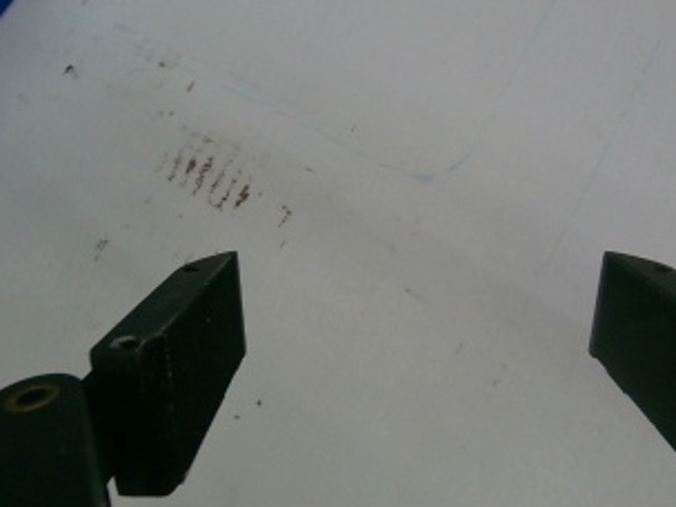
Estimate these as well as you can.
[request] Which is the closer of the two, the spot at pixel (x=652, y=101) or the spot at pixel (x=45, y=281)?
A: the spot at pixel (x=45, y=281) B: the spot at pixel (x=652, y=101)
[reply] B
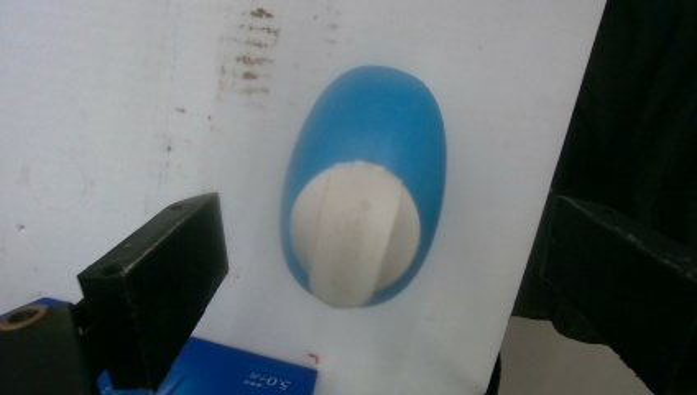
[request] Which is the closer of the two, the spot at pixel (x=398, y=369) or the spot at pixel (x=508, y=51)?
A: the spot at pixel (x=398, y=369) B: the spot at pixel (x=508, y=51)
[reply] B
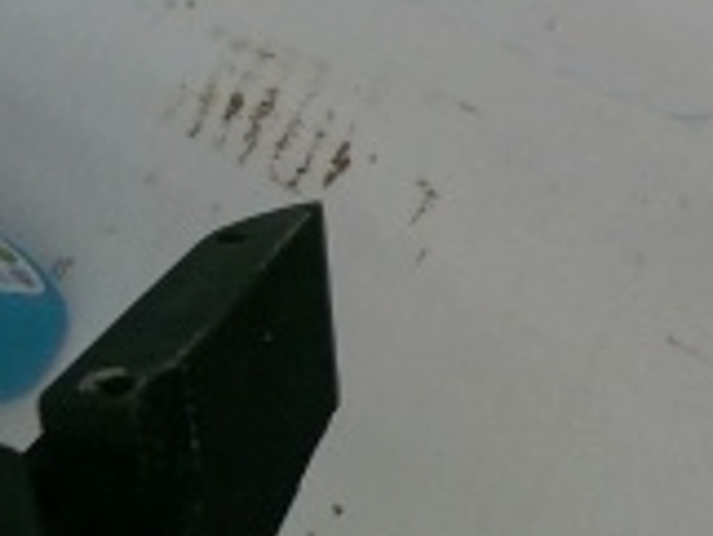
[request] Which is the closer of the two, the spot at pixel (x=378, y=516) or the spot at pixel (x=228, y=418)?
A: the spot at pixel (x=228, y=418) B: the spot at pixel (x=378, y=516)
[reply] A
